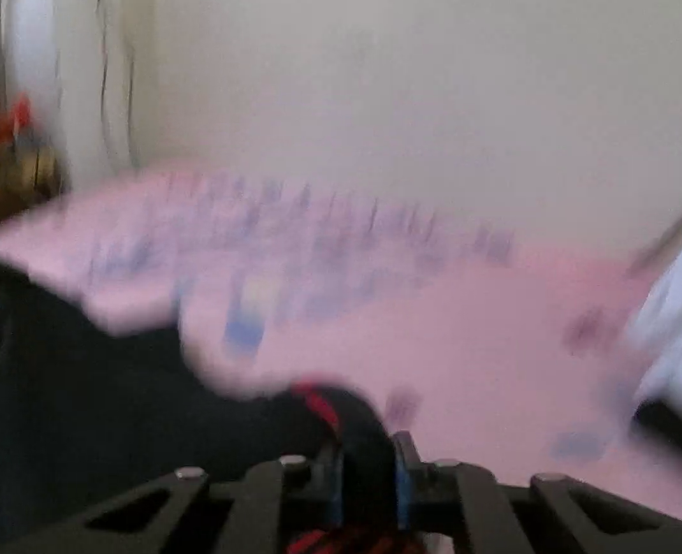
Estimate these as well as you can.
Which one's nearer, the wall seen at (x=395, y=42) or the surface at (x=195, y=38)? wall seen at (x=395, y=42)
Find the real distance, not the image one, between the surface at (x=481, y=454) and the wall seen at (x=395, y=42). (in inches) 17.7
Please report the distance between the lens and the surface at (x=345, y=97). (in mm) 577
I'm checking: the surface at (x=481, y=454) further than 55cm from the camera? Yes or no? no
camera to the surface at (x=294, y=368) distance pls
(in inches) 14.1
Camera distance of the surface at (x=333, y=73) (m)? 0.572
